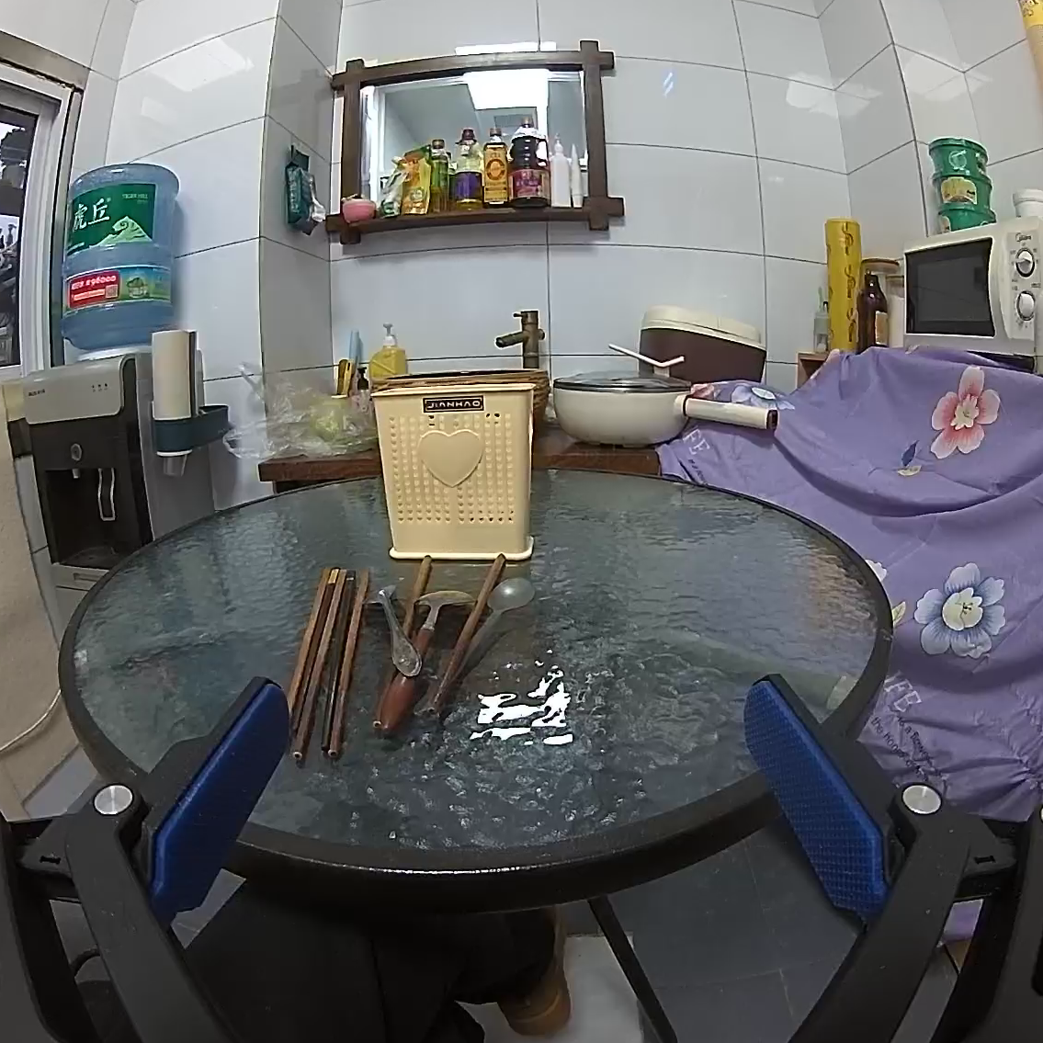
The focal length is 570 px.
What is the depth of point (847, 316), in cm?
116.9
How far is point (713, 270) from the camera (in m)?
1.344
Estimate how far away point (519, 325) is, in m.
1.424
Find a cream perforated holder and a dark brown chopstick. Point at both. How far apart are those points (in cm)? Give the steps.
Cream perforated holder: at (457, 447), depth ≈ 49.0 cm
Dark brown chopstick: at (441, 691), depth ≈ 30.5 cm
Difference across the image ≈ 15.8 cm
Depth difference = 49.0 - 30.5 = 18.5 cm
Total distance = √(difference across the image² + depth difference²) = √(15.8² + 18.5²) = 24.3 cm
